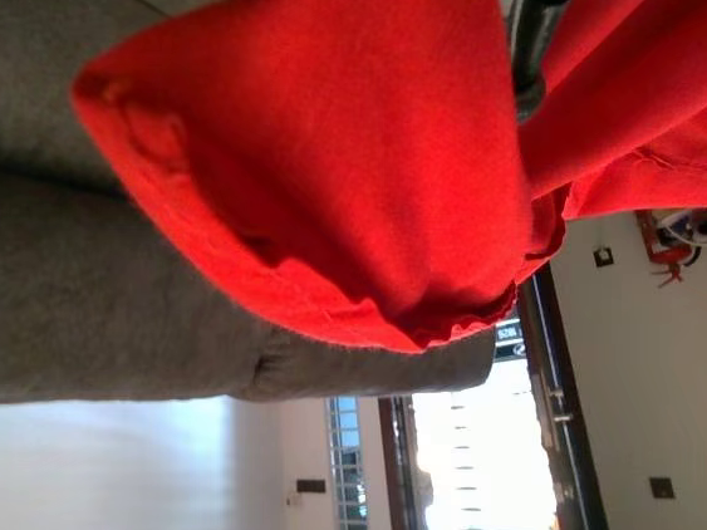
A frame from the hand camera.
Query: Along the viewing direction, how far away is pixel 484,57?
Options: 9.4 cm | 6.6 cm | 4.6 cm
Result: 6.6 cm
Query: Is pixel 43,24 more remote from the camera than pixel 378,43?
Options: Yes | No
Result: Yes
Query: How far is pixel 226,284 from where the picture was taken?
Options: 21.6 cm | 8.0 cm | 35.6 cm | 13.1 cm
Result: 8.0 cm
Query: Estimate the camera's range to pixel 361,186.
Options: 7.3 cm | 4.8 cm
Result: 7.3 cm
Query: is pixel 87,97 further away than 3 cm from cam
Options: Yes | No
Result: Yes
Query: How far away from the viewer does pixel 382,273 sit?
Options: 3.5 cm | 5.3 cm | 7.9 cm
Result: 7.9 cm
